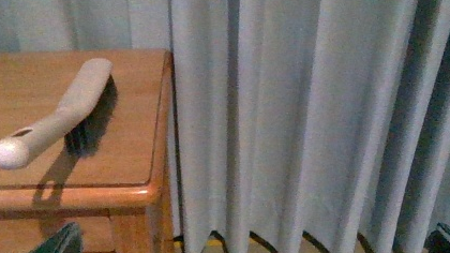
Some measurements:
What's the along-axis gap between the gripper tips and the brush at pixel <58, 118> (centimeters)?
24.9 cm
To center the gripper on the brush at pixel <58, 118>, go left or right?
left
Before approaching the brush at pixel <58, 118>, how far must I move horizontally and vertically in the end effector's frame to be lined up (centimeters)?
left: 14.4 cm; down: 9.5 cm
